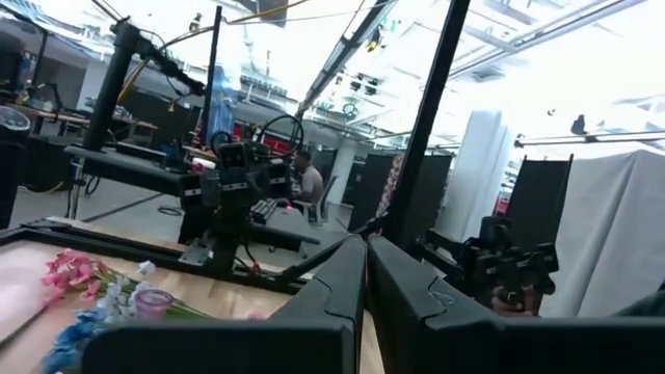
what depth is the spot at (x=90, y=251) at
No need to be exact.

0.7 m

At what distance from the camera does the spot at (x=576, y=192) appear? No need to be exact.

2.4 m

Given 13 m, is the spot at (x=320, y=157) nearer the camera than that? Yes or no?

yes

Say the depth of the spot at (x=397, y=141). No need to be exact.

5.2 m

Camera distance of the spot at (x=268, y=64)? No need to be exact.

4.3 m

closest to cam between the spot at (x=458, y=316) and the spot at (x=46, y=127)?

the spot at (x=458, y=316)

